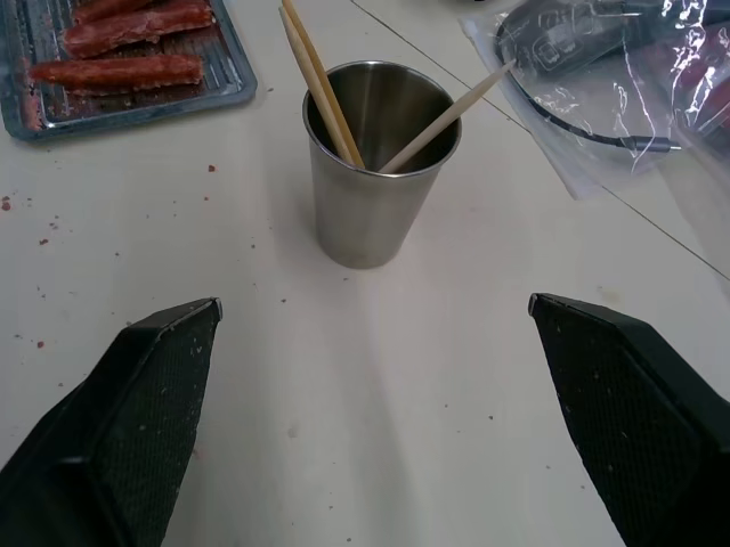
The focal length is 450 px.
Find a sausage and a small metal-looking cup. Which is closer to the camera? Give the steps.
Sausage: pixel (92, 39), depth ≈ 29.4 cm
Small metal-looking cup: pixel (366, 210), depth ≈ 20.3 cm
Depths: 20.3 < 29.4
Answer: small metal-looking cup
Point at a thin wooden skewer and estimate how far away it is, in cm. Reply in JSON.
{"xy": [298, 46], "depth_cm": 18.6}
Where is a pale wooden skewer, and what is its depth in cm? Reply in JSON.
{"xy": [472, 96], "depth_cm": 18.8}
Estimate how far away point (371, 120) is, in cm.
22.3
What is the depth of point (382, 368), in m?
0.23
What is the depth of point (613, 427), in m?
0.07
